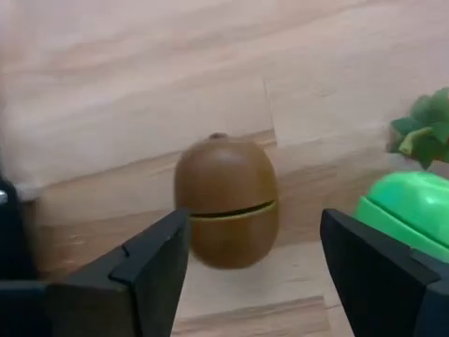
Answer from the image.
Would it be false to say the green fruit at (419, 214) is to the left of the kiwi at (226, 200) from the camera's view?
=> Yes
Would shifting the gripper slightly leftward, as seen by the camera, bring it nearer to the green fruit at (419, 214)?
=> No
